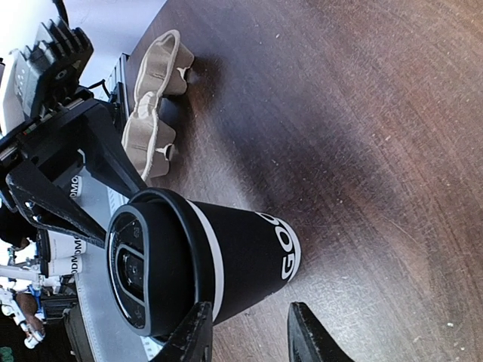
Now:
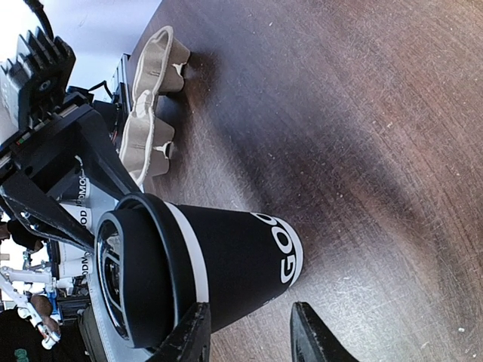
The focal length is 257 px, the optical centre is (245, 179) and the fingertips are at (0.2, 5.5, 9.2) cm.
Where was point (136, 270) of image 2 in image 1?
[160, 260]
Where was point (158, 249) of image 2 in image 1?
[180, 241]
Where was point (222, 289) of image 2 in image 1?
[231, 283]
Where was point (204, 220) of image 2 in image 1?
[218, 217]
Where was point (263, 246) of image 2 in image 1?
[268, 244]
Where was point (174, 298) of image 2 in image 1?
[196, 288]
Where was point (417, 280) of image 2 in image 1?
[410, 279]
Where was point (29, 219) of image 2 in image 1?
[33, 210]
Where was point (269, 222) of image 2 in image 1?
[273, 222]
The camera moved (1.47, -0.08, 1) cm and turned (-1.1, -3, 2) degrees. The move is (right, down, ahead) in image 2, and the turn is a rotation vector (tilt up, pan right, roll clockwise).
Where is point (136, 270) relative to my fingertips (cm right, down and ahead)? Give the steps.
Match in image 1: (160, 260)
Lens distortion: too large to triangulate
Depth ≈ 9.1 cm
Right of the camera ≈ -4.3 cm
Down from the camera ≈ 3.6 cm
From the fingertips = (right, down, depth) − fingertips = (-4.3, 3.6, 9.1) − (0.2, 5.5, 9.2) = (-4.5, -1.9, -0.1) cm
Between the fingers? maybe
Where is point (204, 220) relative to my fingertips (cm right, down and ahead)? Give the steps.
Match in image 1: (218, 217)
Lens distortion: small
Without the rotation = (218, 217) rotated by (1.1, 3, -2) degrees = (233, 213)
Disparity in x = 233 − 204 = 29 px
Pixels from centre = 233 − 245 = -12 px
Depth = (focal length × move right − pixels from centre × move ahead) ÷ disparity = (257 × 1.47 − (-12) × 1) ÷ 29 = (377.79 − (-12)) ÷ 29 = 389.79 ÷ 29 = 13.4 cm
Right of the camera = (x − centre x) × depth ÷ focal length = (204 − 245) × 13.4 ÷ 257 = -2.1 cm
Down from the camera = (y − centre y) × depth ÷ focal length = (220 − 179) × 13.4 ÷ 257 = 2.1 cm
From the fingertips = (right, down, depth) − fingertips = (-2.1, 2.1, 13.4) − (0.2, 5.5, 9.2) = (-2.3, -3.4, 4.2) cm
Between the fingers? no
